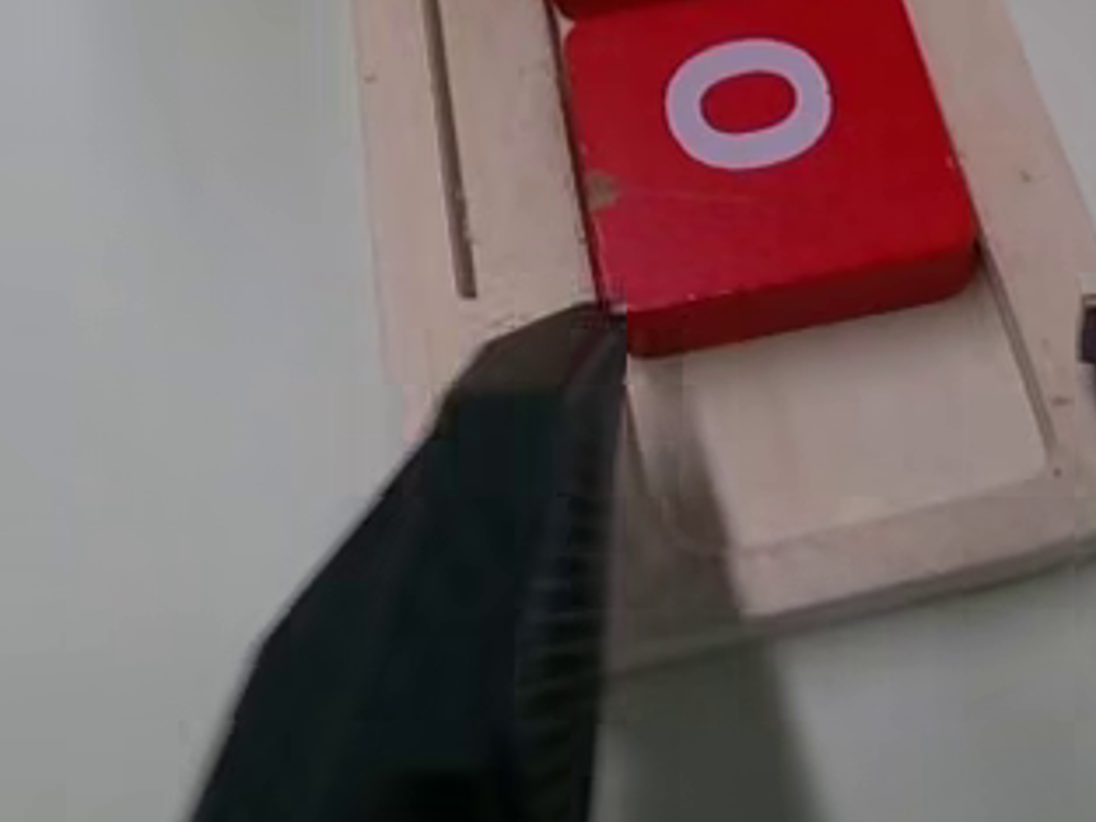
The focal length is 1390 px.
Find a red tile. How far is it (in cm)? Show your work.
Location: (765, 162)
Endpoints: (585, 195), (939, 124)
Size in pixels = √((939 − 585)² + (195 − 124)²) = 361 px
Actual size ≈ 3.1 cm
Distance from the camera = focal length × actual size ÷ size in pixels = 1390 × 3.1 ÷ 361 = 11.9 cm
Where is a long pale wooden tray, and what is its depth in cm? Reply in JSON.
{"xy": [891, 459], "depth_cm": 11.2}
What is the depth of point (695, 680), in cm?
10.8
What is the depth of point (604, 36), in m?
0.12
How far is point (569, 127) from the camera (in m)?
0.13
